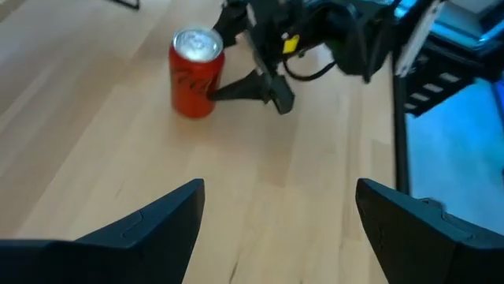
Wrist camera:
(1) How wide should I open the fingers to get around the red can?
Solution: 0.058 metres
(2) Depth reading at the red can?
Solution: 0.283 metres
